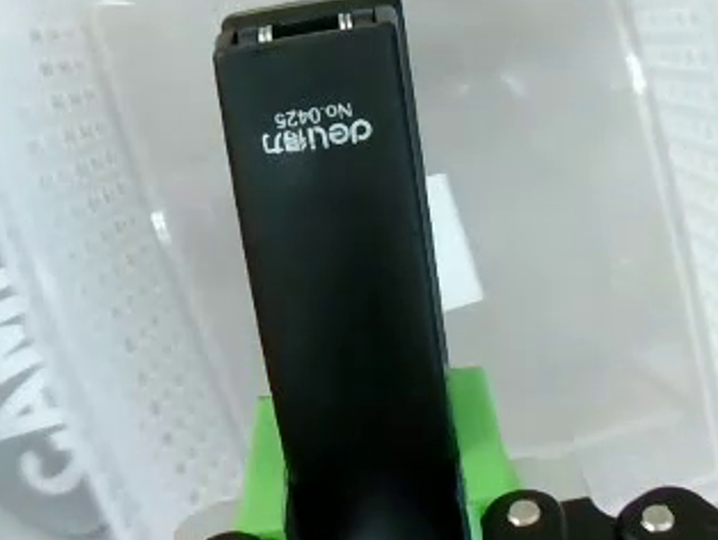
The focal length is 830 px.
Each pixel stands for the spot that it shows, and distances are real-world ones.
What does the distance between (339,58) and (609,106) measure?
0.633 ft

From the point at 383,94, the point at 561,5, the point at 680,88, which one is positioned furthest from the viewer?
the point at 561,5

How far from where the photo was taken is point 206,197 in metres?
0.302

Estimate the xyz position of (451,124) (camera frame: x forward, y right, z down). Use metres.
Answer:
(0.287, 0.033, -0.051)

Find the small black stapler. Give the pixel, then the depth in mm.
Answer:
(344, 326), 122 mm

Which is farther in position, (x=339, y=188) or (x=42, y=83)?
(x=42, y=83)

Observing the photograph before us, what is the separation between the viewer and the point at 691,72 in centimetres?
23.2

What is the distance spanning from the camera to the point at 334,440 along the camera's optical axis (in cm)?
12.6

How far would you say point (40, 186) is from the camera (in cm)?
24.9

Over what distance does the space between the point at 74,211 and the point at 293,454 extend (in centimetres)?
16.7

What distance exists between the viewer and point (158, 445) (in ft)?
0.896

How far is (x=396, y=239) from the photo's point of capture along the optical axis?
118mm

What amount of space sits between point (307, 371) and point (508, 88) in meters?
0.186

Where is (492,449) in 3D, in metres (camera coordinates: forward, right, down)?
(0.126, 0.021, 0.028)

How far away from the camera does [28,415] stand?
0.290 meters

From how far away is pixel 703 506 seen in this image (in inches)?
4.09

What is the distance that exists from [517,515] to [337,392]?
0.108ft

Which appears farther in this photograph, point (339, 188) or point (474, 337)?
point (474, 337)
